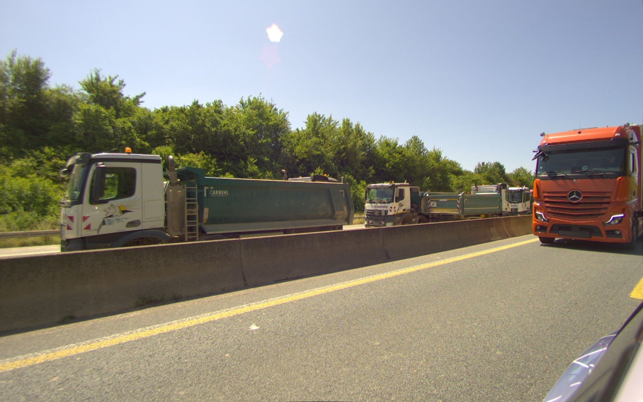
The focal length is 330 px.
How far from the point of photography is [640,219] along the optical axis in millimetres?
10473

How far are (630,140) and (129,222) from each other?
13892mm

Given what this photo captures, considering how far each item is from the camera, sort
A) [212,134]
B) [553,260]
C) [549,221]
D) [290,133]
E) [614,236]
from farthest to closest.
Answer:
[290,133]
[212,134]
[549,221]
[614,236]
[553,260]

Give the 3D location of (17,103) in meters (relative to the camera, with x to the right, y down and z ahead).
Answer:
(-23.51, -7.07, 26.05)

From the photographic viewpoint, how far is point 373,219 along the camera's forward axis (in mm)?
20495

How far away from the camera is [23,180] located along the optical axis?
21238 mm

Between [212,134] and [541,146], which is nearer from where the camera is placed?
[541,146]

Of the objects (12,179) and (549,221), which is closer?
(549,221)

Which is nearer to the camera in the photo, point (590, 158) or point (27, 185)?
point (590, 158)

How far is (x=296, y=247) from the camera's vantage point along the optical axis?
22.1ft

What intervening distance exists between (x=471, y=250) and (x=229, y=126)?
28.8 meters

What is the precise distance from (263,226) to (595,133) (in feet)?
34.5

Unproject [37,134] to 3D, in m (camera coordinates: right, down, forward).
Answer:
(-23.72, -5.13, 28.20)

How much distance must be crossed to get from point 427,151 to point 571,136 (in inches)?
1850

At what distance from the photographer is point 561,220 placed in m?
10.6

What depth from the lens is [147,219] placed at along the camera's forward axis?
7.99 meters

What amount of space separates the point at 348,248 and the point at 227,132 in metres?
28.8

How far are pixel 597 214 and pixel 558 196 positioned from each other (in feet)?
3.62

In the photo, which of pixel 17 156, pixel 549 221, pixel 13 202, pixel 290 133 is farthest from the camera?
pixel 290 133

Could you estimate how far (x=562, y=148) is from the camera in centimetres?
1082

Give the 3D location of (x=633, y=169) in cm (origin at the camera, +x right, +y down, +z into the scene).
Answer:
(919, -77, 965)

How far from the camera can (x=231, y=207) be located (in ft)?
30.7

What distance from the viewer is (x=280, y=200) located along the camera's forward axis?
10.4 metres
